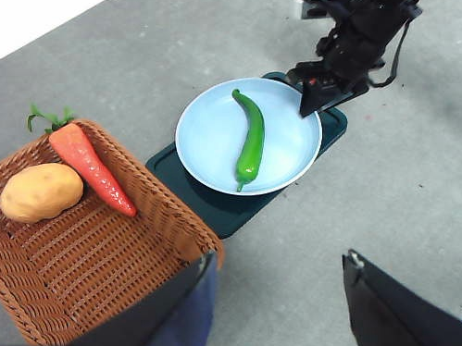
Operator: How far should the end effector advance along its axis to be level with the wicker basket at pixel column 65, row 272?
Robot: 0.302 m
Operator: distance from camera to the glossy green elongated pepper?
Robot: 0.556 m
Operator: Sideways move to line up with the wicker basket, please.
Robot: 0.247 m to the left
